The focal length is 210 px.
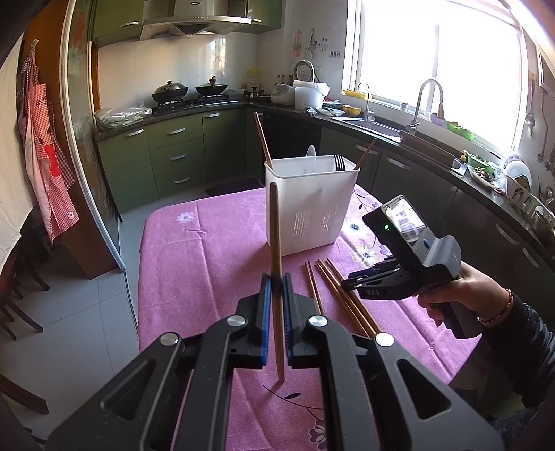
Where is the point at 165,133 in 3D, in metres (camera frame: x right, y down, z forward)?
(-0.850, -0.735, 1.390)

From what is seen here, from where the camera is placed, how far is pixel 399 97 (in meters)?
1.190

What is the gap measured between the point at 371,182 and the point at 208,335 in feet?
3.627

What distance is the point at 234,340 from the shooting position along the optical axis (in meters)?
0.070

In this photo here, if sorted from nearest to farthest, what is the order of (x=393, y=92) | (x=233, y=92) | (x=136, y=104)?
(x=393, y=92), (x=136, y=104), (x=233, y=92)

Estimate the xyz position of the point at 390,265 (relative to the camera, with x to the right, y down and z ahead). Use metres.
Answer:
(0.171, 0.056, 0.280)

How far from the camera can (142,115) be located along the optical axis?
127.2 centimetres

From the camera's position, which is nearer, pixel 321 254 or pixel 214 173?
pixel 321 254

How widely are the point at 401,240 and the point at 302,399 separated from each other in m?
0.217

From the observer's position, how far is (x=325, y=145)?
116.1 centimetres

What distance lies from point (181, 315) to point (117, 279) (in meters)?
1.232

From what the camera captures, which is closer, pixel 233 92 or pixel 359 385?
pixel 359 385

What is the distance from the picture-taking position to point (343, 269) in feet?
1.184

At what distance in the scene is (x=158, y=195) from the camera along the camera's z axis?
5.438 ft

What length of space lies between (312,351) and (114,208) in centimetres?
193.4

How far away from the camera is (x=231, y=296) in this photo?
1.015ft

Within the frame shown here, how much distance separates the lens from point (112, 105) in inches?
50.50

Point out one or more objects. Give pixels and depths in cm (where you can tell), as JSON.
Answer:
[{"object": "single chopstick", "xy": [276, 249], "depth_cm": 13.2}, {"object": "fork", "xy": [339, 162], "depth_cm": 34.6}, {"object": "white spoon", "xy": [310, 154]}]
